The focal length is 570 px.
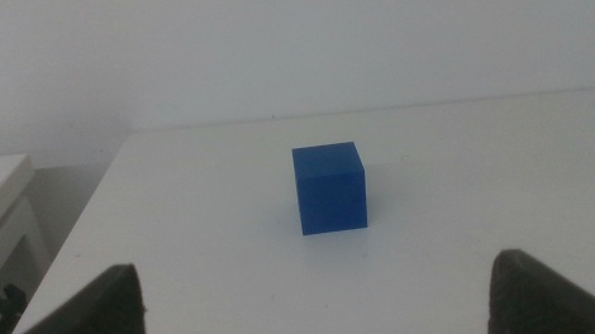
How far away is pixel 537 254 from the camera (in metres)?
0.397

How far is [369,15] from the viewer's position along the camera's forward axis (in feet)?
1.941

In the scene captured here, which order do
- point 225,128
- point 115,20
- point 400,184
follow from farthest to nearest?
point 225,128 → point 115,20 → point 400,184

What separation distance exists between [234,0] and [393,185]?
250 mm

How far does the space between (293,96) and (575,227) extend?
0.321 meters

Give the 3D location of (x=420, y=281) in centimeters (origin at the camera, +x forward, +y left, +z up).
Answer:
(38.7, -8.3, -7.7)

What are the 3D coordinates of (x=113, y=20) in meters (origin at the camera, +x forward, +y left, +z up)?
(0.587, 0.189, 0.150)

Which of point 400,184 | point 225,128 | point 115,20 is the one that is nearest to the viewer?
point 400,184

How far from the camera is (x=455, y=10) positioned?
592 mm

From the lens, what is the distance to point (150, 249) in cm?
45.1

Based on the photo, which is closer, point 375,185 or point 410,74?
point 375,185

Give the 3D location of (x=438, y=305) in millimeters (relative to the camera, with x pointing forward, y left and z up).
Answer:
(366, -89, -88)

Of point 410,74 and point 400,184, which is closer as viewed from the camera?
point 400,184

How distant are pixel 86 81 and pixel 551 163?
0.471 m

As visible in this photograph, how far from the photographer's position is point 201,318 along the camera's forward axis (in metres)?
0.379

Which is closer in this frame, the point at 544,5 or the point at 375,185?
the point at 375,185

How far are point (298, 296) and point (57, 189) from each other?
410 mm

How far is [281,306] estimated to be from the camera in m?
0.381

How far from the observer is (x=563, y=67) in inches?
24.63

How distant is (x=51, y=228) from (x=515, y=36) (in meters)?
0.581

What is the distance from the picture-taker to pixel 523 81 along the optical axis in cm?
63.2

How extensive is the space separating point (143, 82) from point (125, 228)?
19.9 centimetres

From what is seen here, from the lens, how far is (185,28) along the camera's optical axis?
592mm
